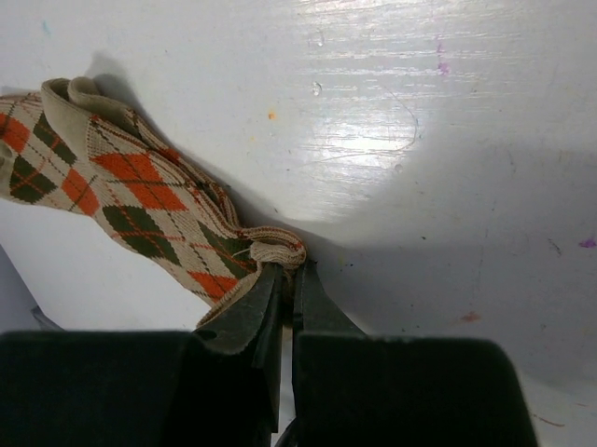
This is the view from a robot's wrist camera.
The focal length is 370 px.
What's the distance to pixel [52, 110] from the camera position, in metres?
0.163 metres.

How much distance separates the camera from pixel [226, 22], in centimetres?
11.6 centimetres.

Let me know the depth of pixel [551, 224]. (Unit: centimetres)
8.9 centimetres.

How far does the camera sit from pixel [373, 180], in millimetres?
112 millimetres.

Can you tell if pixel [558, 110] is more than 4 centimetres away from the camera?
Yes.

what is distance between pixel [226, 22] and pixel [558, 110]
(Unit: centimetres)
9.7 centimetres.

